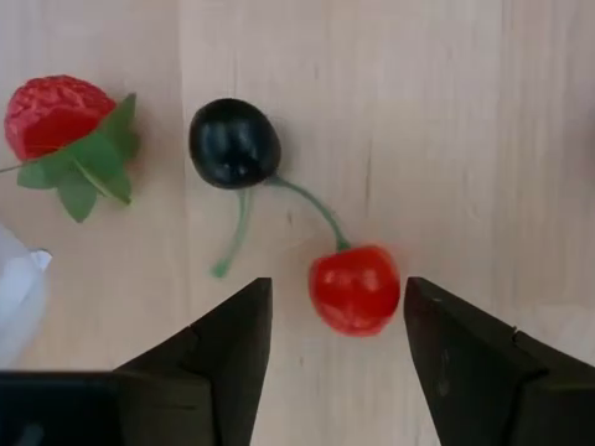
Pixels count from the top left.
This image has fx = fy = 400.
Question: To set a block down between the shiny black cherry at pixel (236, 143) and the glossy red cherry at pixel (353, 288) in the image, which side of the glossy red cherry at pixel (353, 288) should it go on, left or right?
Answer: left

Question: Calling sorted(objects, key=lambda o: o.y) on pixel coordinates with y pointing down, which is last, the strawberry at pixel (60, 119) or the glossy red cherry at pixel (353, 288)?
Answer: the glossy red cherry

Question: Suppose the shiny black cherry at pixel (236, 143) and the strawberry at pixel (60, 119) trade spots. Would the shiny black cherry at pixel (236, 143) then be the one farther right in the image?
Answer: no

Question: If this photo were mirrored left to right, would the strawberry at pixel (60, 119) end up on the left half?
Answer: no

